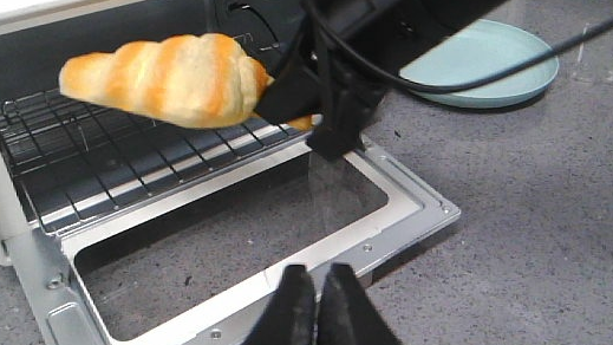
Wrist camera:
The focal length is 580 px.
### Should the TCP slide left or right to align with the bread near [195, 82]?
Left

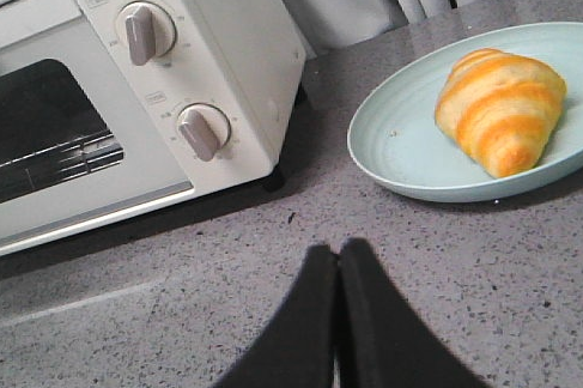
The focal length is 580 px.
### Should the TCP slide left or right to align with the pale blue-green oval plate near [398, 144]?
Right

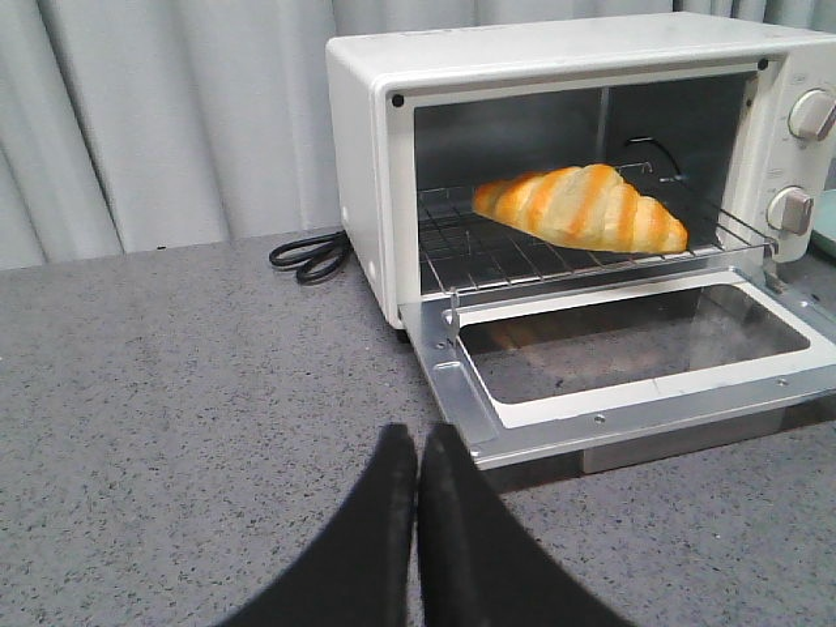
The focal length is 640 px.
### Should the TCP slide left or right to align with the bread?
Right

